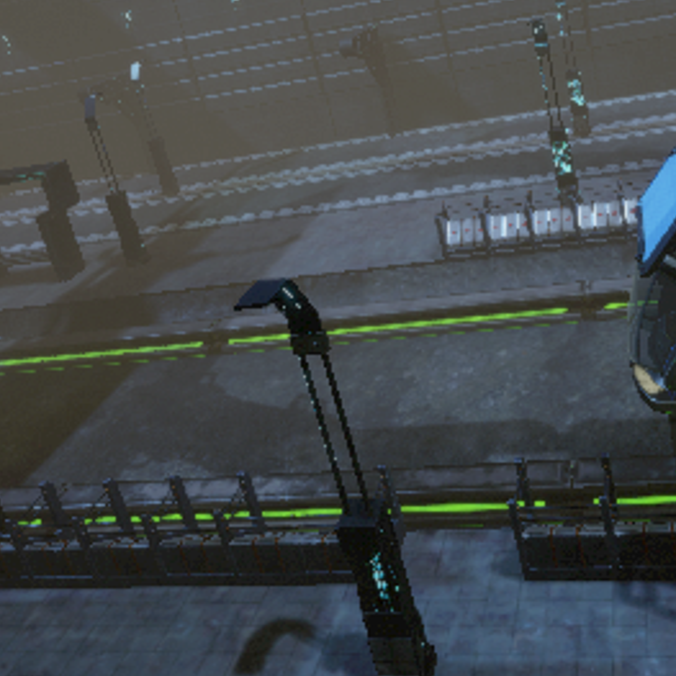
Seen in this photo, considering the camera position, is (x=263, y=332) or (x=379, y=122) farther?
(x=379, y=122)

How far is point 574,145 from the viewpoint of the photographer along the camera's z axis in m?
27.9

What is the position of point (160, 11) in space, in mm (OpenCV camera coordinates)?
(-8028, -14918, 36640)

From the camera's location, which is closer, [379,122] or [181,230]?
[181,230]

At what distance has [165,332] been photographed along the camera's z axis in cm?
2363

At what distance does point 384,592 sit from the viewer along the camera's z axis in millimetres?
10585

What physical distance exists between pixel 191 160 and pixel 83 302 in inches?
607

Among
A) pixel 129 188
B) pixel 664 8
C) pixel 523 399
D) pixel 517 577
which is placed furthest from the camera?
pixel 129 188

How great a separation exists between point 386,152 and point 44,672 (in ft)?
79.0

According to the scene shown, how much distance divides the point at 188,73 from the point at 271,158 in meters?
5.56

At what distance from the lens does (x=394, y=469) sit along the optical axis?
1543 cm

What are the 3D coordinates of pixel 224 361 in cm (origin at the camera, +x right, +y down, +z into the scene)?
(-282, 39, 2283)

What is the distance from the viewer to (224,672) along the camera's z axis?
12199 mm

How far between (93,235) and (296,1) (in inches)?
507

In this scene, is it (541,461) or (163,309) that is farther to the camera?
(163,309)

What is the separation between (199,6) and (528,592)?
1244 inches

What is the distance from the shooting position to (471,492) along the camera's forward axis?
14324 millimetres

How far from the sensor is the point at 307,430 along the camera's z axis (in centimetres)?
1877

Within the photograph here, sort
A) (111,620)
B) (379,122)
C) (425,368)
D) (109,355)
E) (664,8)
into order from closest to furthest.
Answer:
(111,620)
(425,368)
(109,355)
(664,8)
(379,122)

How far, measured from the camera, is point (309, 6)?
112ft

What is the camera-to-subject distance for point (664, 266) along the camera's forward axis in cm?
1037

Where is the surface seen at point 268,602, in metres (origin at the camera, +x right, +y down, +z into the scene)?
(-0.86, 3.59, 13.04)

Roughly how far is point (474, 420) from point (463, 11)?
21313 mm
